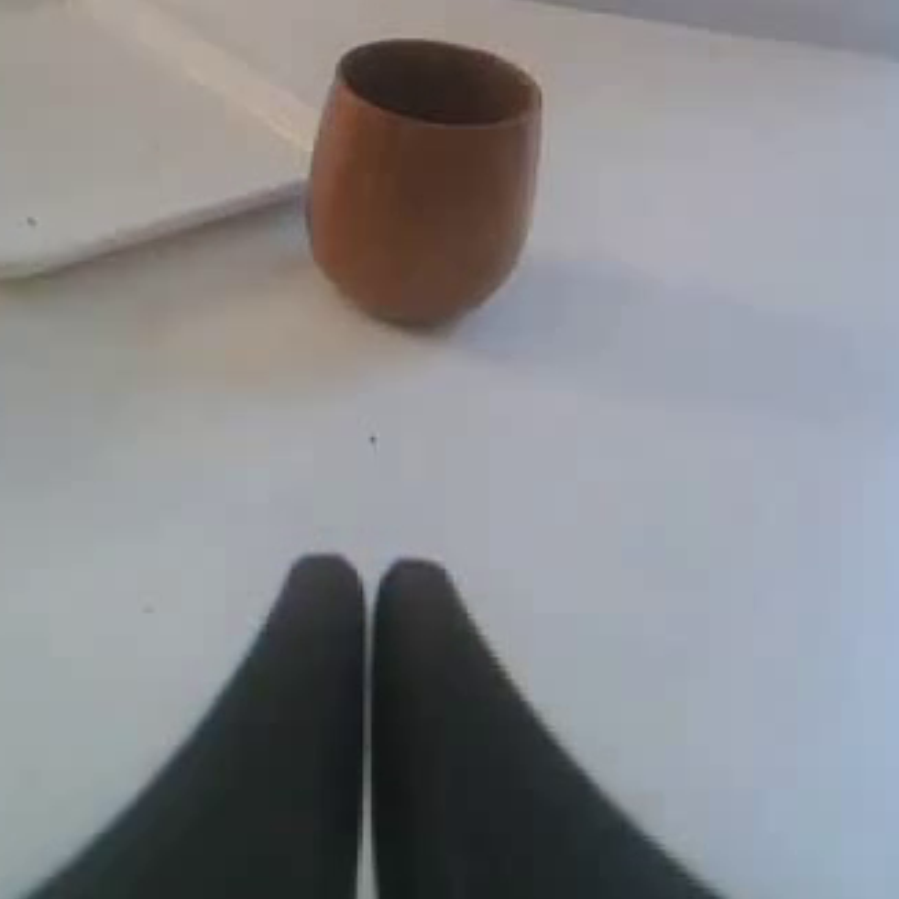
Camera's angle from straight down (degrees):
52
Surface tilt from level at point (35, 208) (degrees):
1
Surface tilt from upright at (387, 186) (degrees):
6
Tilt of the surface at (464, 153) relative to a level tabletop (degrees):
83
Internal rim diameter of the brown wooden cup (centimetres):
6.0
